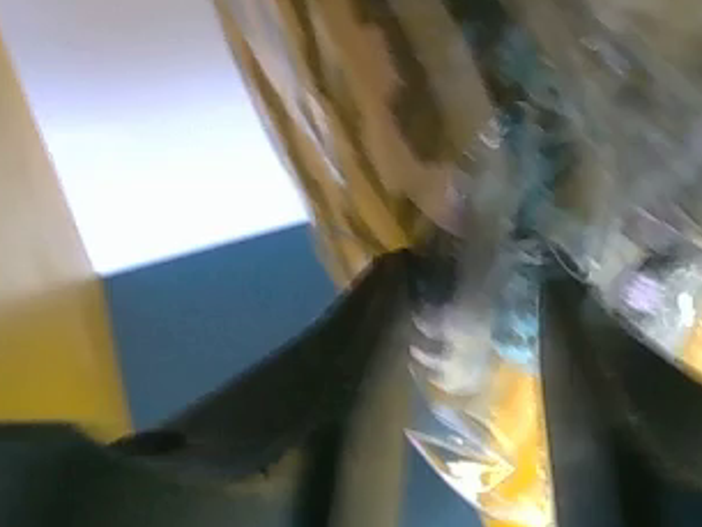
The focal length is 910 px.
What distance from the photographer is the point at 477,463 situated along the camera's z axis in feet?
0.536

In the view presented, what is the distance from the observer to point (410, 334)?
138 mm

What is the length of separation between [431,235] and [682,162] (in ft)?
0.126

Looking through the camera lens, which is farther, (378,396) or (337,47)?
(337,47)

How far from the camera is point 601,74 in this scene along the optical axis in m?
0.108

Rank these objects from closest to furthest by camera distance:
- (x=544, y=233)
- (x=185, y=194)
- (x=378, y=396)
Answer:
(x=378, y=396) < (x=544, y=233) < (x=185, y=194)

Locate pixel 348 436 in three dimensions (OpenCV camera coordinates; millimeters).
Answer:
(0, 15, 84)

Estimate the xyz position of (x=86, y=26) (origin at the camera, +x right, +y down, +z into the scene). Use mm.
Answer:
(-103, -93, 364)

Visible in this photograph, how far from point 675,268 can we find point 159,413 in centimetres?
29.2

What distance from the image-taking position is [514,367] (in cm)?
14.4

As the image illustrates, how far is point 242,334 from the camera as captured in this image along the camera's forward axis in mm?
404

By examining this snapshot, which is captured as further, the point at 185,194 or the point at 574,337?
the point at 185,194

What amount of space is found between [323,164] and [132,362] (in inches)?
10.53

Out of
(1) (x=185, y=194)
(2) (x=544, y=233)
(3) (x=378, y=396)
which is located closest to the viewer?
(3) (x=378, y=396)

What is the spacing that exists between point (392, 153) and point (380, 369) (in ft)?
0.119

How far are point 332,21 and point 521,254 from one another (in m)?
0.043

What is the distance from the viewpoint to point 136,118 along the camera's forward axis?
41.5 cm

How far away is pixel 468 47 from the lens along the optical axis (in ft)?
0.383

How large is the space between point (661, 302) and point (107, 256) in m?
0.387

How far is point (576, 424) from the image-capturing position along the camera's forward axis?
0.305 feet

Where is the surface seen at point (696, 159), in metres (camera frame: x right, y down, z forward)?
(0.042, -0.012, 0.105)

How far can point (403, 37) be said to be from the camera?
0.401 ft

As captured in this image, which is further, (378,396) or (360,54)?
(360,54)
